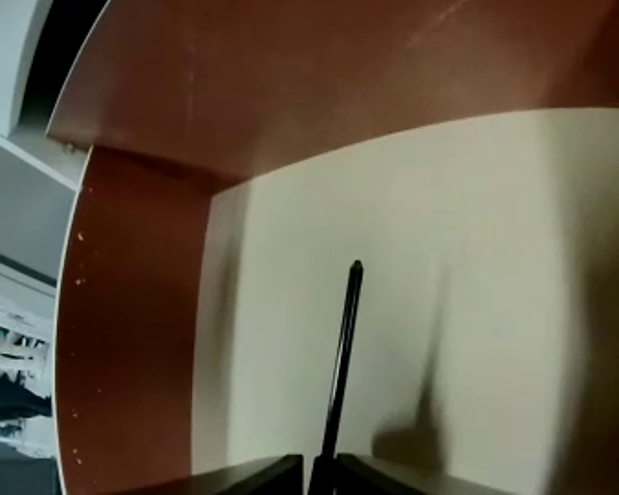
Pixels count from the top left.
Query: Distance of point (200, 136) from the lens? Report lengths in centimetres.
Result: 16.1 centimetres.
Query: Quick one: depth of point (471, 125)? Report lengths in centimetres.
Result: 13.2 centimetres.
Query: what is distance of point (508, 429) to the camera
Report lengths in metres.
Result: 0.080 metres.
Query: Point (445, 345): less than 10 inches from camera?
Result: Yes.
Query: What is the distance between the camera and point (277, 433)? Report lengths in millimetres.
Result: 138 millimetres.
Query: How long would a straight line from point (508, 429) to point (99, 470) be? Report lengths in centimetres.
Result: 23.0 centimetres.
